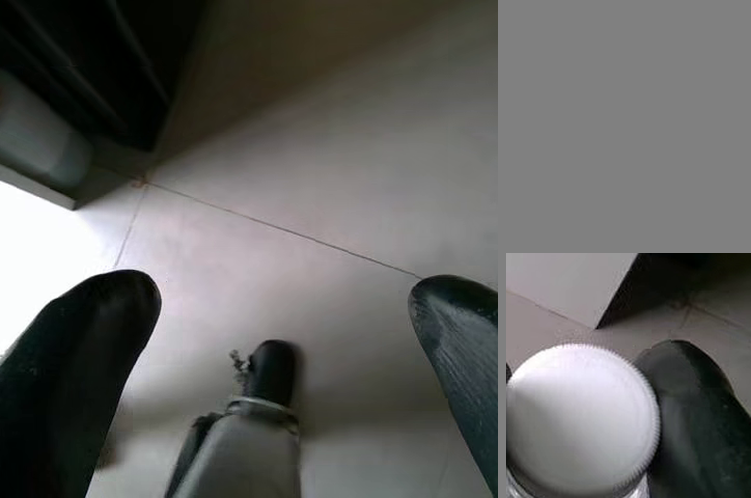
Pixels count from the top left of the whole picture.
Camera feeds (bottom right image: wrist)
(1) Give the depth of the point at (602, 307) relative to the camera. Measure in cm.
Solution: Close to 54.5 centimetres.
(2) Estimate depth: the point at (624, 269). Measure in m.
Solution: About 0.411 metres from the camera.
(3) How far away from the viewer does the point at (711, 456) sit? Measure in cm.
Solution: Roughly 6.8 centimetres.
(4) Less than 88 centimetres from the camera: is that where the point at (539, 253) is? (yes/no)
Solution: yes
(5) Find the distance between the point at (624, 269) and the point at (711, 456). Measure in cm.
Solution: Around 35.8 centimetres, point to point.
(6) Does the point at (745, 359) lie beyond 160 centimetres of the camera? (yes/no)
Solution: no
